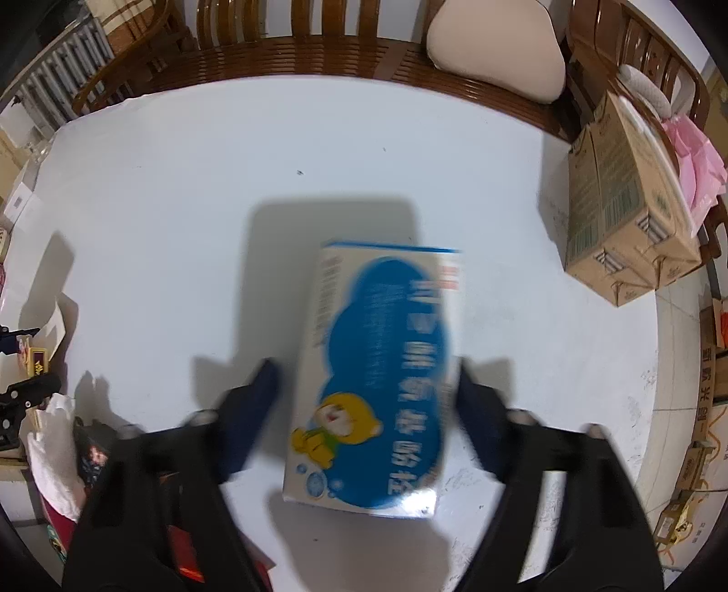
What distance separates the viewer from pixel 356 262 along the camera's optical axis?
4.37 inches

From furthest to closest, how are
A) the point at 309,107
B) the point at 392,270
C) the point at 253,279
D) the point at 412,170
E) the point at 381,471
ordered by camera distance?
the point at 309,107 > the point at 412,170 > the point at 253,279 > the point at 392,270 > the point at 381,471

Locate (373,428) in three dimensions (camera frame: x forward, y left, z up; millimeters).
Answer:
(90, -3, -48)

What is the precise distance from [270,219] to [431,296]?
0.321ft

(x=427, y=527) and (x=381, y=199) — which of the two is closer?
(x=427, y=527)

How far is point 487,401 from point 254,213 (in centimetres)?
14.8

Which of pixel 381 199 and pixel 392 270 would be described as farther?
pixel 381 199

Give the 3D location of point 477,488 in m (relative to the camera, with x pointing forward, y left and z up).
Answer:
(0.102, -0.054, -0.094)

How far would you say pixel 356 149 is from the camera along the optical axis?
0.541 feet

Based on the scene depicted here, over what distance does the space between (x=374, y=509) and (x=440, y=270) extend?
97 millimetres

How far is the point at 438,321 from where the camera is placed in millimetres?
102

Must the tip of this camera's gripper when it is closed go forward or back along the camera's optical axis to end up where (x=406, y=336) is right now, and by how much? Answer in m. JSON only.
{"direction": "back", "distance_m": 0.029}

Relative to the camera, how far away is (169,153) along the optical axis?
172 millimetres

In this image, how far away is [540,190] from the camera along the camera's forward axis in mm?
158

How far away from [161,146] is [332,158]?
169 mm

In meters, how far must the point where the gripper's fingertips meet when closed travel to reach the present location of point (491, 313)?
0.068

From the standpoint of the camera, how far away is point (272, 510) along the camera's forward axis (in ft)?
0.321

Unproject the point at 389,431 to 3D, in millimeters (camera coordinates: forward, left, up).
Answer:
(90, -9, -49)

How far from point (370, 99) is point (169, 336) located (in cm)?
22.0

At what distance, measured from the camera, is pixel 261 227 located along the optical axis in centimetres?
14.5

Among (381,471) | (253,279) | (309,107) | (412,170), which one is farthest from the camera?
(309,107)

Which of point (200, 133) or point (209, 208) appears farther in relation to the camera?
point (200, 133)

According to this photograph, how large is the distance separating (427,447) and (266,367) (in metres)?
0.069

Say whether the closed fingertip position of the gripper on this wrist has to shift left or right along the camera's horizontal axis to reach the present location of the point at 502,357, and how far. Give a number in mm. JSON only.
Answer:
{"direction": "right", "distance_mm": 66}

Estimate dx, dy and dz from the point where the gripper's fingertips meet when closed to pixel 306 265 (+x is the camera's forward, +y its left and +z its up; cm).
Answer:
(0.9, 3.0, 5.0)

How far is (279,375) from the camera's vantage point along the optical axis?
0.368 feet

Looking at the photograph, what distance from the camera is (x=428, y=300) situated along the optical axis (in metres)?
0.104
